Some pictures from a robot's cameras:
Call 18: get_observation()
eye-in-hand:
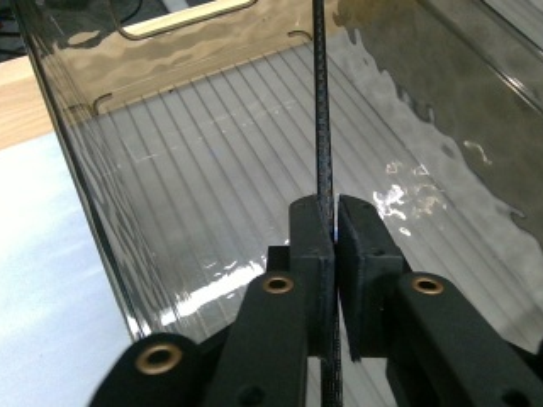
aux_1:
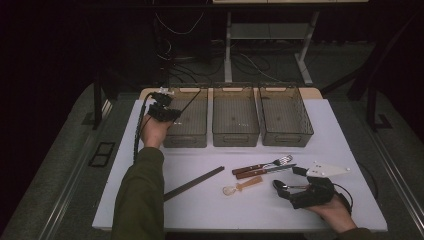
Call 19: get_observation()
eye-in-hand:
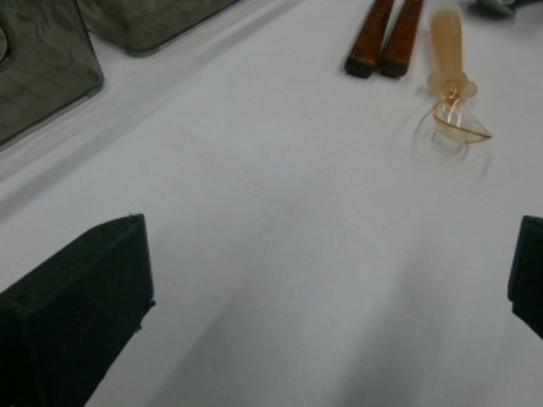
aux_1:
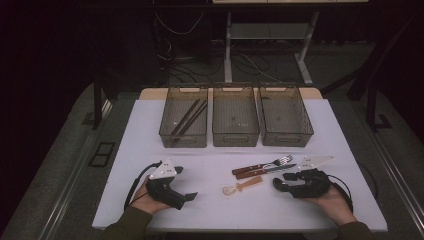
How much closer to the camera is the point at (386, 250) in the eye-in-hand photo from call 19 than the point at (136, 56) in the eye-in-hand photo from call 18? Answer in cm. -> 7.6 cm
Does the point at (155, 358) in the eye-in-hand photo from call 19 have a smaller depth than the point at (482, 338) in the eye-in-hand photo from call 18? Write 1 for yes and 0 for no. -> 0
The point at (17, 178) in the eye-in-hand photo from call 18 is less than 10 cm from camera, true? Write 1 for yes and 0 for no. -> 0
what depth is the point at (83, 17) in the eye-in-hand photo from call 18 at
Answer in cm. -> Approx. 18.8 cm
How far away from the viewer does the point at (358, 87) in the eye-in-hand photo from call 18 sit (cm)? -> Approx. 22.6 cm
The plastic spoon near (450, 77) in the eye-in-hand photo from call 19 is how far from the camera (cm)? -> Approx. 19.5 cm
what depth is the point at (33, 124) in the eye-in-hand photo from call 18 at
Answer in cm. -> Approx. 21.7 cm
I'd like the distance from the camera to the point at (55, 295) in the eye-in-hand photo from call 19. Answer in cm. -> Approx. 6.0 cm
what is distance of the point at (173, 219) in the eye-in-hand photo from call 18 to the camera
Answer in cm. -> Approx. 19.2 cm
